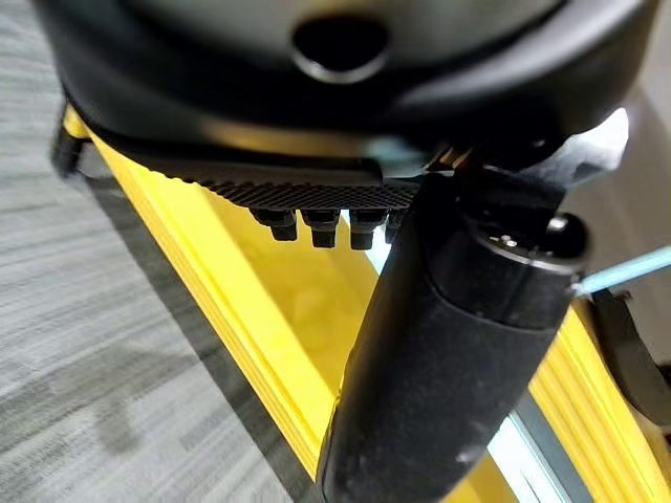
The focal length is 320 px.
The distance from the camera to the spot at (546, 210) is 7 cm.
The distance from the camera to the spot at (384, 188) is 8 cm.
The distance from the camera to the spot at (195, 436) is 57 cm.
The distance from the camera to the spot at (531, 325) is 7 cm.
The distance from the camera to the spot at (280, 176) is 7 cm.
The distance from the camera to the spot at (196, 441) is 57 cm.
